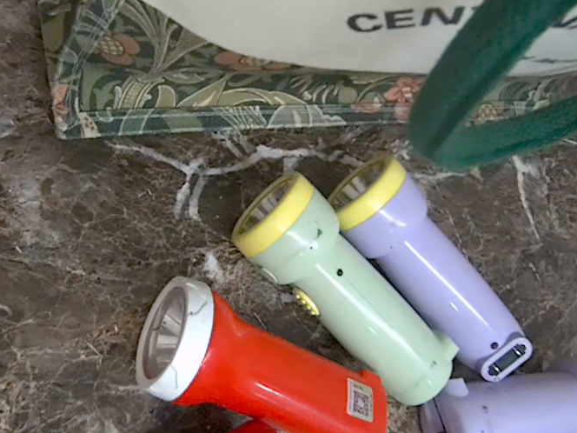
Compute the depth of the surface at (104, 430) in camera coordinates. Measure in cm. Reply in plain English. Answer: I'd say 24.5 centimeters.
Work out how far the surface at (307, 133) is from the surface at (215, 398). Measure in cm. Reply in plain English. Answer: Straight line: 15.7 centimeters.
Please tell me the depth of the surface at (307, 133) as seen from the camera. Measure in cm. Reply in plain English. Answer: I'd say 34.2 centimeters.
How far does the surface at (507, 54) lie from the point of view of this shot, in cm? Reply in plain English. Answer: About 16.3 centimeters from the camera.
Distance of the surface at (23, 71) from the lens, in cm? Reply in plain English. Answer: Approximately 26.1 centimeters.
Camera-wise, the surface at (389, 198) or the surface at (215, 398), which is closer? Reply in plain English. Answer: The surface at (215, 398), by the look of it.
